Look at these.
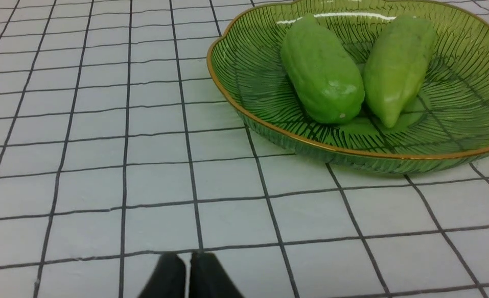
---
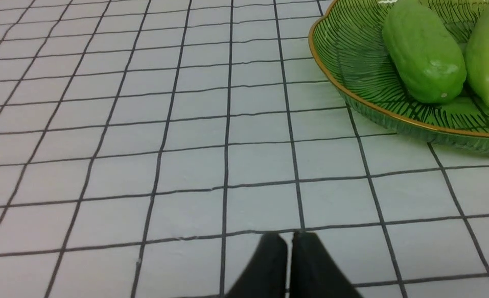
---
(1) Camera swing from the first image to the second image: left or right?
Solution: Left
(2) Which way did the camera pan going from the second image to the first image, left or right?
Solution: Right
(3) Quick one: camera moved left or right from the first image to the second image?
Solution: Left
